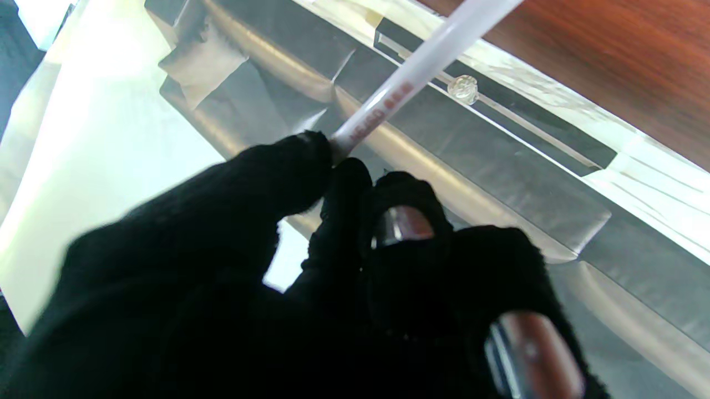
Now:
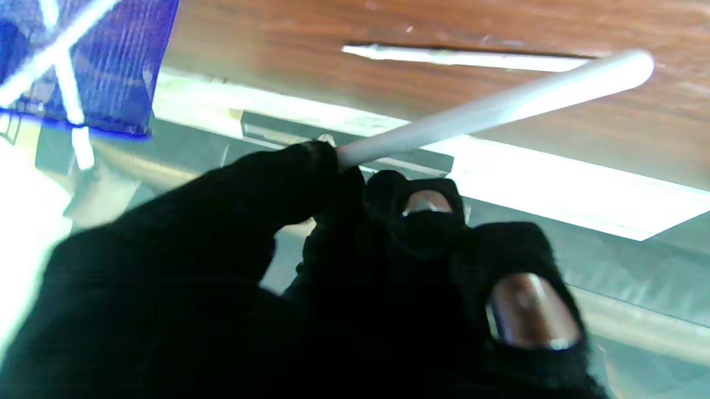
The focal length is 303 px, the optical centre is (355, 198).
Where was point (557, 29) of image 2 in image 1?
out of view
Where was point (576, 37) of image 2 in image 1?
out of view
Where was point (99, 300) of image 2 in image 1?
on the gripper
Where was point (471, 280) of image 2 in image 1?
on the gripper
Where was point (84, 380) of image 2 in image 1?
on the gripper
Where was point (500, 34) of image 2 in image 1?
out of view
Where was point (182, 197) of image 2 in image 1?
on the gripper
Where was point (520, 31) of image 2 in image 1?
out of view
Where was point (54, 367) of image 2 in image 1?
on the gripper
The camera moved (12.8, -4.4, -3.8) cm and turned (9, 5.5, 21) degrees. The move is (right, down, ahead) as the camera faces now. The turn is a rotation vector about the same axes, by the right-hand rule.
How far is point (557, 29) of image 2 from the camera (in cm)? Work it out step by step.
Match in image 1: out of view, so can't triangulate
Depth ≈ 12.5 cm
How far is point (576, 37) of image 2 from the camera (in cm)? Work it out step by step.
Match in image 1: out of view, so can't triangulate
Depth ≈ 12.7 cm
